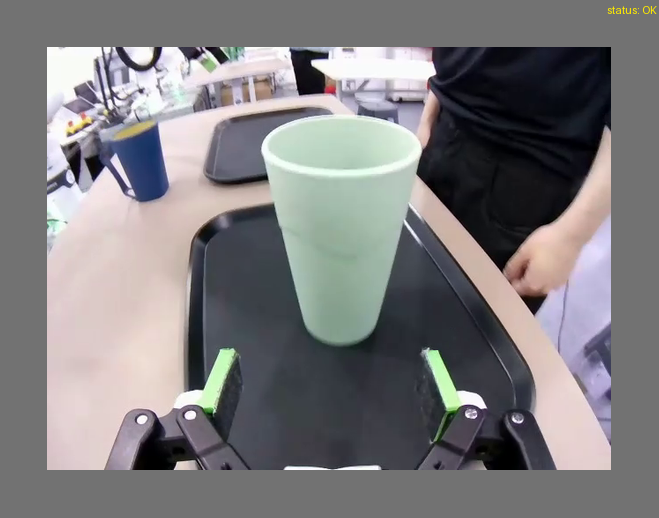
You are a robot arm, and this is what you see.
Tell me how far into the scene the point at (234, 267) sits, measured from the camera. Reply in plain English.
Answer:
32.9 centimeters from the camera.
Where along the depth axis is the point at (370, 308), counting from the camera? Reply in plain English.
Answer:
The point at (370, 308) sits about 22.8 centimeters away.
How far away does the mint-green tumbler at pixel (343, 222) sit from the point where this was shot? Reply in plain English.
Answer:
About 15.7 centimeters.
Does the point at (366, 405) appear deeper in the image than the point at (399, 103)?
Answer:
no
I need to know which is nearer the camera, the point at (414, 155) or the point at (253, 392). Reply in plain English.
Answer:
Looks like the point at (414, 155).
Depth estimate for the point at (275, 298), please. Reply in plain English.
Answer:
The depth is 29.8 centimeters.
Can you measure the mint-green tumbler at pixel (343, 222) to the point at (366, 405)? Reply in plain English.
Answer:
I'd say 14.2 centimeters.
